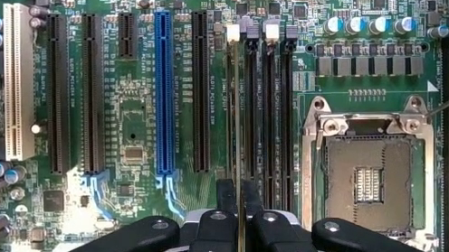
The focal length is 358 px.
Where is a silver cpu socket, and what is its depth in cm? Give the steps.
Position in the image: (370, 168)
Opposite edges: (301, 174), (434, 172)
Size in pixels = sqrt((434 - 301)^2 + (174 - 172)^2) = 133 px
Physical size ≈ 7.8 cm
Distance = focal length * physical size / size in pixels = 358 * 7.8 / 133 = 21.0 cm
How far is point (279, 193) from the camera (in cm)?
20.4
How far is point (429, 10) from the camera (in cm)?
20.5
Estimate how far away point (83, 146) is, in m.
0.207
